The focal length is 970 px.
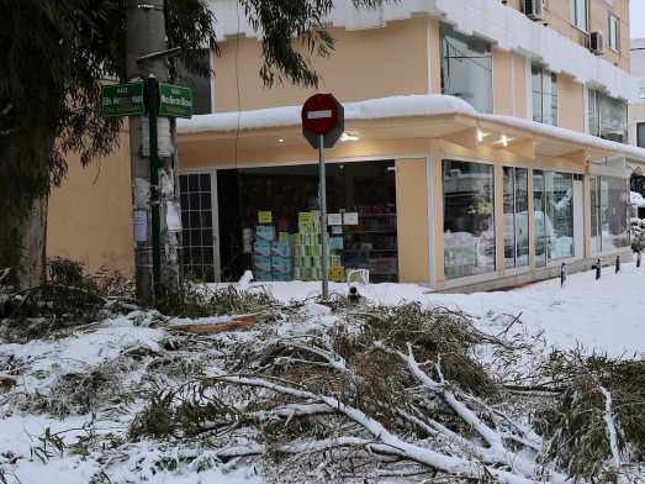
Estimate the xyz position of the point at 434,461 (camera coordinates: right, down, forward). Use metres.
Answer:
(0.58, 1.14, 4.93)

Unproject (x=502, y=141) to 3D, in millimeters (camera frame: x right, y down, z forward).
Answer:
(3725, -2063, 19844)

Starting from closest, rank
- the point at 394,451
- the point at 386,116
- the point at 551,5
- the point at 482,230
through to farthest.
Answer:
the point at 394,451, the point at 386,116, the point at 482,230, the point at 551,5

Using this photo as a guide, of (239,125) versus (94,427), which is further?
(239,125)

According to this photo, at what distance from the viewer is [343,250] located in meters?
18.0

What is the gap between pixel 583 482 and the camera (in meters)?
4.63

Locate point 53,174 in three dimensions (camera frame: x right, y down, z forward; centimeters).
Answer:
(-352, -87, 1311)

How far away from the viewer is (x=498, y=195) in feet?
67.1

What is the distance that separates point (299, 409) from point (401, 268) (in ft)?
39.0

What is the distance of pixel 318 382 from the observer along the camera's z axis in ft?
20.3

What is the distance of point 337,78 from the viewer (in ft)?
61.9

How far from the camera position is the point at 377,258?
17834 mm

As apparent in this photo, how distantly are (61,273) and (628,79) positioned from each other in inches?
921

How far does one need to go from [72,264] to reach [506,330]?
6383mm

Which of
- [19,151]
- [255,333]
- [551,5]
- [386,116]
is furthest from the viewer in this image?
[551,5]

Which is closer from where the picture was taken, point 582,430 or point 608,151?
point 582,430

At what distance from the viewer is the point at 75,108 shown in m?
12.9

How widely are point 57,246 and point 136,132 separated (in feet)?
28.1

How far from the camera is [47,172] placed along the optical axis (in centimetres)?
1164

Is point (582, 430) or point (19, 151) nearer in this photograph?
point (582, 430)

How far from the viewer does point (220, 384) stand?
6509mm

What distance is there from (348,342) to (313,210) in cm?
1080

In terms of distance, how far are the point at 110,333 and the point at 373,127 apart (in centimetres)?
911
